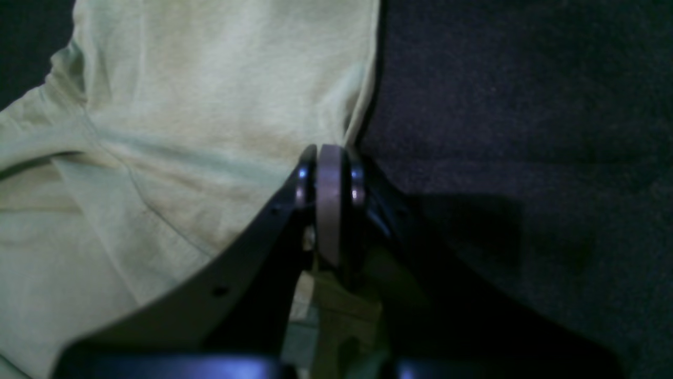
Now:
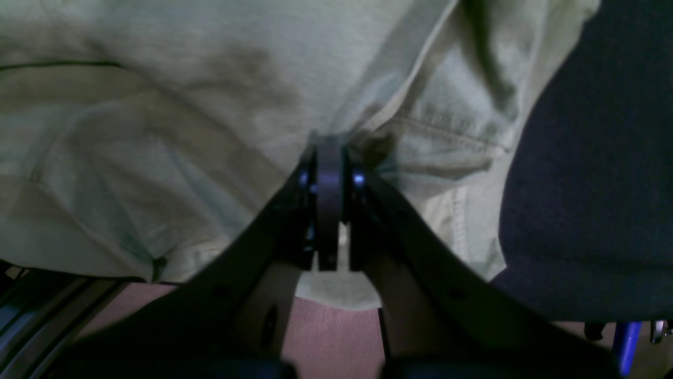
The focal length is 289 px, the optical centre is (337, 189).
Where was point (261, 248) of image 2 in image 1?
on the gripper
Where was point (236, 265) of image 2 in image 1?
on the gripper
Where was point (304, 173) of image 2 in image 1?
on the gripper
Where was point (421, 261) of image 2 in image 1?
on the gripper
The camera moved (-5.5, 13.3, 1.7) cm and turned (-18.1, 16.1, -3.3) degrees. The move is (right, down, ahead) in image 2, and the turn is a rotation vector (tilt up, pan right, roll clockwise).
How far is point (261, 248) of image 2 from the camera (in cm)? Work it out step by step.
In image 1: it moves with the camera, so can't triangulate
Estimated depth ≈ 7.0 cm
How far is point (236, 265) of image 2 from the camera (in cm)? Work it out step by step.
In image 1: it moves with the camera, so can't triangulate
Estimated depth ≈ 6.4 cm
